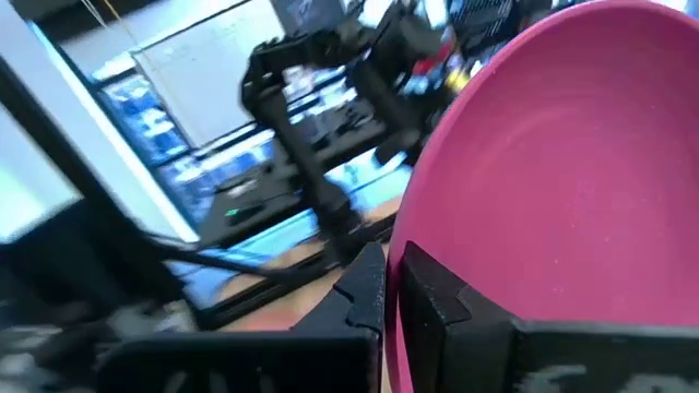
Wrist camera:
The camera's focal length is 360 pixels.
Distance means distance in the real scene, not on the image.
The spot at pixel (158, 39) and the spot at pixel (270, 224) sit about 267.0 cm from each other.
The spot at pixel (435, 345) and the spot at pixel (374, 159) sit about 37.7 cm from each other.
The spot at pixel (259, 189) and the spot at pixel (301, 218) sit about 25.8 cm from each other.
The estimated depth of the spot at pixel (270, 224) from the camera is 108.3 cm.
